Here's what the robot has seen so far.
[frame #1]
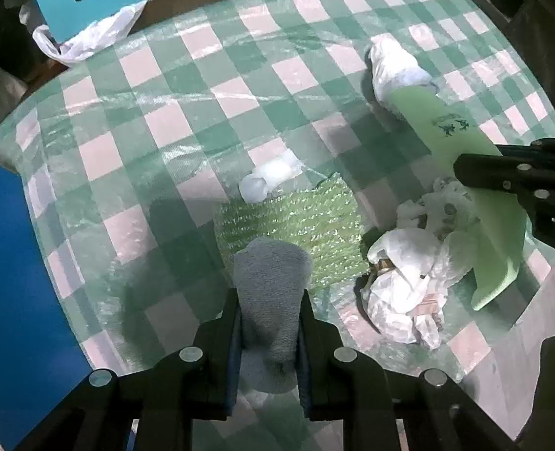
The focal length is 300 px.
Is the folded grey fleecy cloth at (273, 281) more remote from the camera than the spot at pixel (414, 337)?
No
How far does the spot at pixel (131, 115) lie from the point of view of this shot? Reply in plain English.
Roughly 8.3 inches from the viewpoint.
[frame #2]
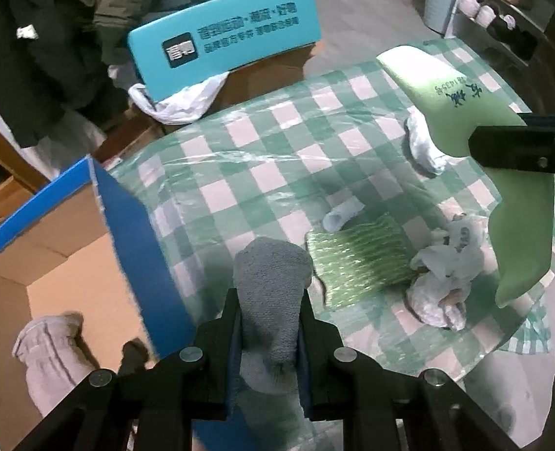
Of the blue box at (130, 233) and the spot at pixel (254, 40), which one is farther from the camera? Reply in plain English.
The spot at pixel (254, 40) lies farther out.
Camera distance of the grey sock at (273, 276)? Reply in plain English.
Looks like 4.2 inches.
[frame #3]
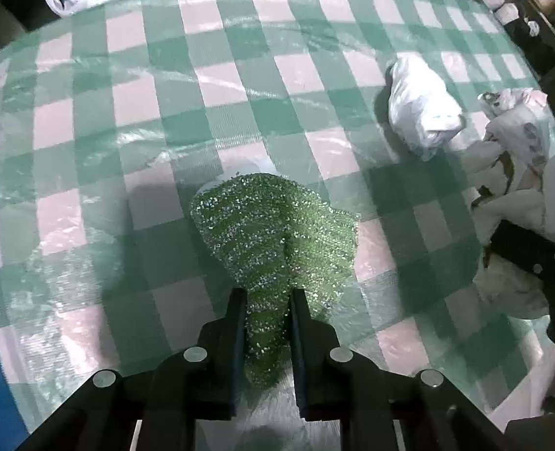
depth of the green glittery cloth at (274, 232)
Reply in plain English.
4.9 inches or so.
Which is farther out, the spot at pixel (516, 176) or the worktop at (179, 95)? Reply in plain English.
The worktop at (179, 95) sits farther back.
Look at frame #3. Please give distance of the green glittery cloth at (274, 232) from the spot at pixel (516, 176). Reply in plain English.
~4.8 inches
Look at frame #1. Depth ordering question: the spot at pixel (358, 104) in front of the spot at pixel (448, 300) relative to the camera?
No
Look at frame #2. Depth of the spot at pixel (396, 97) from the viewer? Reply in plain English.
14.8 inches from the camera.
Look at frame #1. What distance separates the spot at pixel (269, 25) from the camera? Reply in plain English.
Looks like 9.5 inches.
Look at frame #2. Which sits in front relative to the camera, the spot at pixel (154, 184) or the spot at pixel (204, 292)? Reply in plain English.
Looks like the spot at pixel (204, 292).
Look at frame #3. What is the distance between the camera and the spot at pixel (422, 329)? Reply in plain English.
It's roughly 6.9 inches from the lens.
